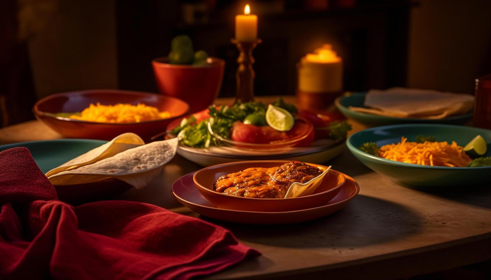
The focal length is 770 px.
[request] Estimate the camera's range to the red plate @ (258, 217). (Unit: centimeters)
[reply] Somewhere near 88.3 cm.
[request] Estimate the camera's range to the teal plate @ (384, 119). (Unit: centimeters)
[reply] Somewhere near 132.0 cm.
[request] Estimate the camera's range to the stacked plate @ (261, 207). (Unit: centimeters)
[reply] Somewhere near 89.4 cm.
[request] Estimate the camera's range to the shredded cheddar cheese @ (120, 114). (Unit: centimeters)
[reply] Somewhere near 127.2 cm.
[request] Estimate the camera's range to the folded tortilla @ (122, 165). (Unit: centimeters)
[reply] Somewhere near 96.2 cm.
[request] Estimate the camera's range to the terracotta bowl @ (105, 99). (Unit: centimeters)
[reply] Somewhere near 146.7 cm.
